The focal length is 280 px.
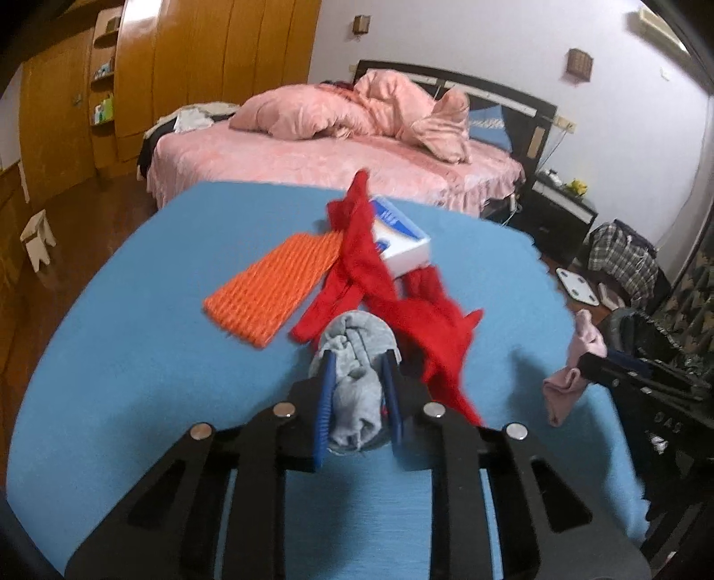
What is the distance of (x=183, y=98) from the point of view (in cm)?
176.5

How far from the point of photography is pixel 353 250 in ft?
0.760

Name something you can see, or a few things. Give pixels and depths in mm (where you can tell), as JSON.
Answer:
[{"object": "stool", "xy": [38, 237]}, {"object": "knotted grey sock", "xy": [357, 353], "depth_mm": 114}, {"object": "white-blue box", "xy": [402, 237], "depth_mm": 249}, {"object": "pink sock", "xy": [576, 357], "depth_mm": 153}, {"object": "blue cloth", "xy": [134, 357], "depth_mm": 152}, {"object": "red garment", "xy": [388, 287], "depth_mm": 227}]

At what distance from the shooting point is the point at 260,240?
11.09 inches

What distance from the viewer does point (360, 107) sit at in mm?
992

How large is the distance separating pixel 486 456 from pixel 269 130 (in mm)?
1082

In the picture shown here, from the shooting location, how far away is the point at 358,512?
0.373ft

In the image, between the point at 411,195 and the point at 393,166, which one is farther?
the point at 393,166

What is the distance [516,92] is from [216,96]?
2.821m

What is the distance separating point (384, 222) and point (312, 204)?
0.141m

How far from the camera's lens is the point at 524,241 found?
408 millimetres

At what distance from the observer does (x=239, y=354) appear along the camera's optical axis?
7.01 inches

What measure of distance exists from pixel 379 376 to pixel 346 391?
1.6 cm

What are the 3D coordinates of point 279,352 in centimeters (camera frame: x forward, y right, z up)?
(18.6, -5.6, -4.2)

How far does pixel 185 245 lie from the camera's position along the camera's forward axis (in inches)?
10.19

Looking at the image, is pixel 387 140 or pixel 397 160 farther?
pixel 387 140

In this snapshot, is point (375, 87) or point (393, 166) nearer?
point (393, 166)

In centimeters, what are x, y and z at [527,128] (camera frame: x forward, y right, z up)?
(148.1, 125.3, 122.3)
